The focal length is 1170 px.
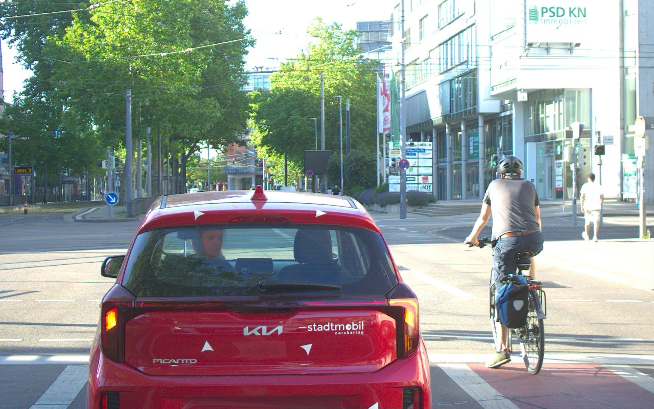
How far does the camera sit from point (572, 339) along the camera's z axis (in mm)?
11834

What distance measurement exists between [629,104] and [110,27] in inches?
1135

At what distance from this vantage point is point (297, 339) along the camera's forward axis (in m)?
5.10

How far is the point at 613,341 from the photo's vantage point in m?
11.9

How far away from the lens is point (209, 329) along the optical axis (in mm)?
5076

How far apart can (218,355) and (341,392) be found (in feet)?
1.83

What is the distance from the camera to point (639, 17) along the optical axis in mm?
63419

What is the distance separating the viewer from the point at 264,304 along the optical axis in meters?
5.15

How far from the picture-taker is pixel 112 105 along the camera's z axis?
2463 inches

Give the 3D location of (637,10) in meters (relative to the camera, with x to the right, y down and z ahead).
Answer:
(17.09, -10.32, 63.76)

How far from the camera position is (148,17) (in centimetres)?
6217

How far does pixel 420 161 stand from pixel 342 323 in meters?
55.0

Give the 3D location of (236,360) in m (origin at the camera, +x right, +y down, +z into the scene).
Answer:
(-0.39, 0.69, 5.11)

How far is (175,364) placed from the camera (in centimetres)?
510

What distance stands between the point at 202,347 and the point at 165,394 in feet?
0.85

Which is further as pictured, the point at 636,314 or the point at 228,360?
the point at 636,314

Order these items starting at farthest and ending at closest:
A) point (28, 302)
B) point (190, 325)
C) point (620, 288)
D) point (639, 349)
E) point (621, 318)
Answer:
1. point (620, 288)
2. point (28, 302)
3. point (621, 318)
4. point (639, 349)
5. point (190, 325)

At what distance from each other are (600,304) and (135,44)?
1995 inches

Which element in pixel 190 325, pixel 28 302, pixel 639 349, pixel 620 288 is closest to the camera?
pixel 190 325

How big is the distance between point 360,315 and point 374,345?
6.7 inches

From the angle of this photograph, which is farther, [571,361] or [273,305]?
[571,361]

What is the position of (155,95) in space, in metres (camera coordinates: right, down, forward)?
(-9.16, -5.63, 63.02)

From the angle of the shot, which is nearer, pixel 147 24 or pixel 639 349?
pixel 639 349
